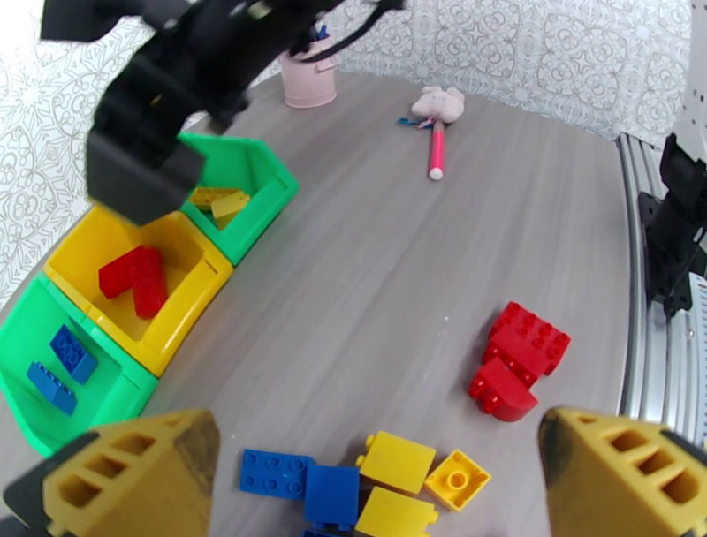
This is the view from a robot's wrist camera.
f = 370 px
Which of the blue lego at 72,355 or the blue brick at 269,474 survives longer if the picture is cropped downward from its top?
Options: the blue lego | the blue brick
the blue brick
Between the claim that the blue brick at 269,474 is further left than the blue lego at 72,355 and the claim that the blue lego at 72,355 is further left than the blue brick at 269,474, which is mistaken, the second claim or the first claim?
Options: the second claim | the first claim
the first claim
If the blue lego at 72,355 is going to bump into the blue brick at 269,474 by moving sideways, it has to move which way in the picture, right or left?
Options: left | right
right
